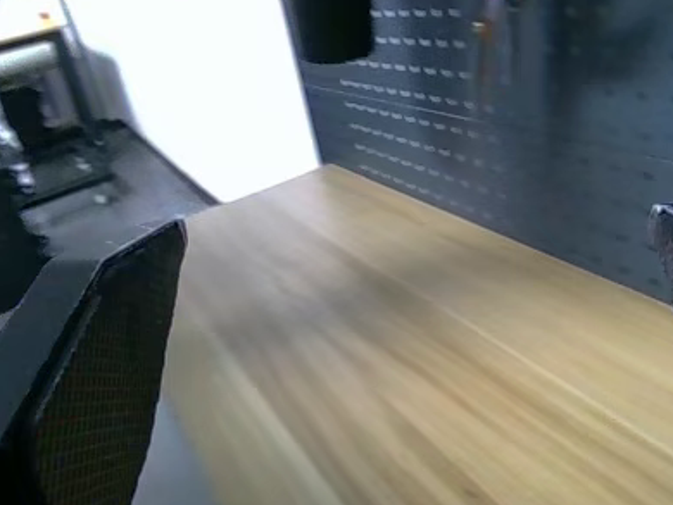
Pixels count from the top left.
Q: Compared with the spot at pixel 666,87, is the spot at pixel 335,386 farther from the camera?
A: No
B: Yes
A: B: Yes
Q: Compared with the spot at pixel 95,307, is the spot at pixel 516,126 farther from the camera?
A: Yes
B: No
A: A: Yes
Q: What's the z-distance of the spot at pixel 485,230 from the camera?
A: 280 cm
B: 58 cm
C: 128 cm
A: B: 58 cm
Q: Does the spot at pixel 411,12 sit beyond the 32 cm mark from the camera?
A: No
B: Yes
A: B: Yes
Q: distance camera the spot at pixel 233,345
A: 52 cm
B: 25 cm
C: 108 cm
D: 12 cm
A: A: 52 cm
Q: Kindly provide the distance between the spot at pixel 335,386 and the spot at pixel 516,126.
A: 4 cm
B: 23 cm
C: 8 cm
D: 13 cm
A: B: 23 cm
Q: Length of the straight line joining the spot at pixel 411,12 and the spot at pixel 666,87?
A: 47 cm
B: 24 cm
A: B: 24 cm
